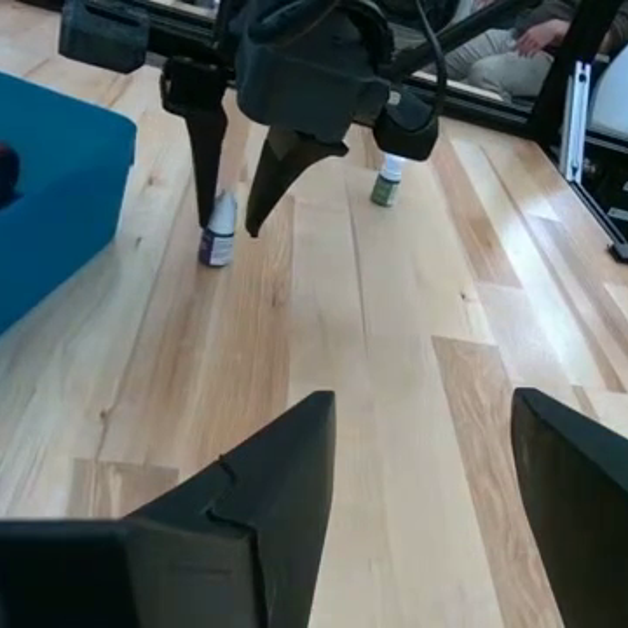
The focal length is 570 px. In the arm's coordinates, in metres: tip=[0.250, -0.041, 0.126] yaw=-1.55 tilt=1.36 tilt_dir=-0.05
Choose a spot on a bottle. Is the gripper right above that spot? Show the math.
Bottle: at (217, 236)
Going straight down, the gripper lands: below the image
Gap right in the image ≈ -0.080 m
Gap up in the image ≈ 0.221 m
Image right, in the arm's axes = (cos(yaw), sin(yaw)) = (cos(-1.55), sin(-1.55)) = (0.021, -1.000)
Image up, in the arm's axes = (-sin(yaw), cos(yaw)) = (1.000, 0.021)
Move = gap right × image right + gap up × image up = -0.080 × (0.021, -1.000) + 0.221 × (1.000, 0.021) = (0.219, 0.085) m
Goal = tip + move = (0.250, -0.041) + (0.219, 0.085) = (0.469, 0.044) m
Distance to move = √(0.219² + 0.085²) = 0.235 m
Lined up (within 0.02 m)? 0.235 ≥ 0.02, so no
